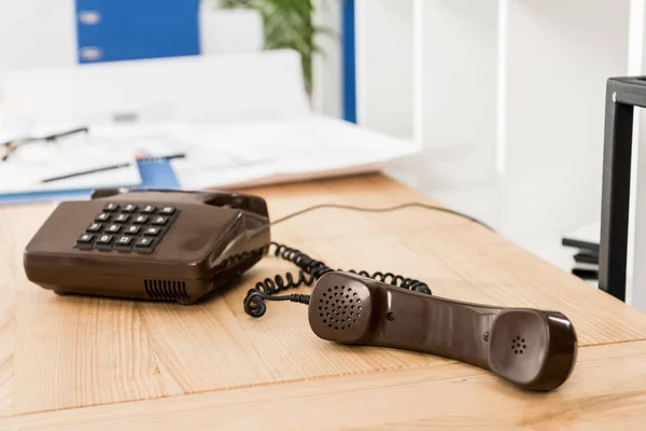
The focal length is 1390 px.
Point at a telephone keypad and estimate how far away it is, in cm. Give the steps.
Position in the image: (127, 227)
Edge pixels: (76, 238), (178, 216)
Size in the image = √((178 - 76)² + (238 - 216)²) = 104 px
True size ≈ 7.5 cm
Distance from the camera = focal length × true size / size in the image = 1390 × 7.5 / 104 = 100.2 cm
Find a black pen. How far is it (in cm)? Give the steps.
Position in the image: (112, 167)
Edge pixels: (41, 181), (185, 154)
Size in the image = √((185 - 41)² + (181 - 154)²) = 147 px
True size ≈ 15.2 cm
Distance from the camera = focal length × true size / size in the image = 1390 × 15.2 / 147 = 143.7 cm
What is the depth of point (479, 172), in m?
1.478
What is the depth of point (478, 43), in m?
1.511
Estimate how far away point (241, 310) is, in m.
0.972
